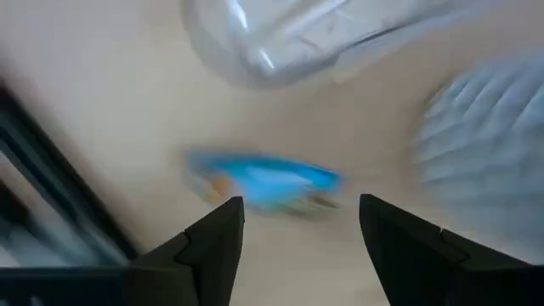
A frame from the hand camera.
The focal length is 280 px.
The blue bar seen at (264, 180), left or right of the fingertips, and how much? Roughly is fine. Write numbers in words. eighteen millimetres left
